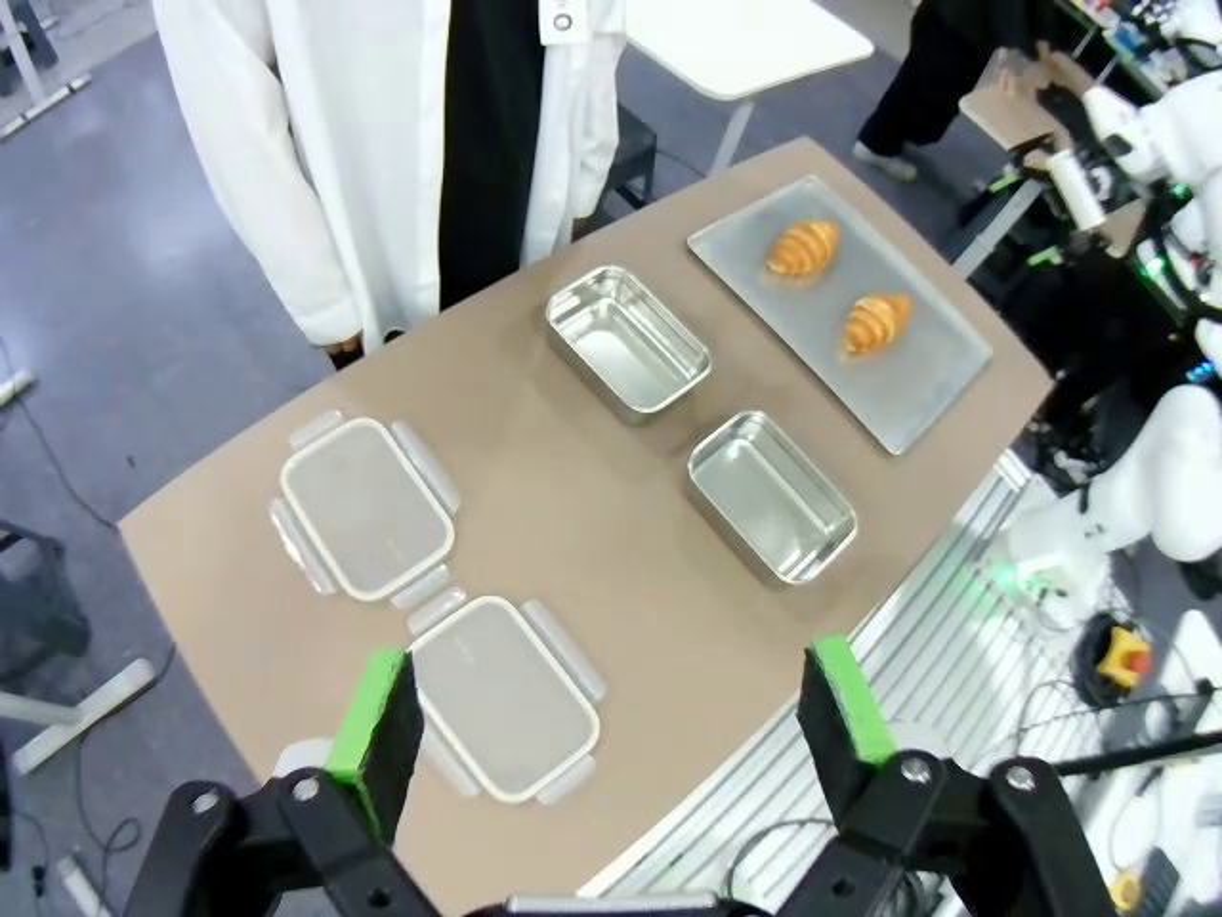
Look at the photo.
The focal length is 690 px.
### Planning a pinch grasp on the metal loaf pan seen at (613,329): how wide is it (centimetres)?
18.6

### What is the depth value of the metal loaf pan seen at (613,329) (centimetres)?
84.2

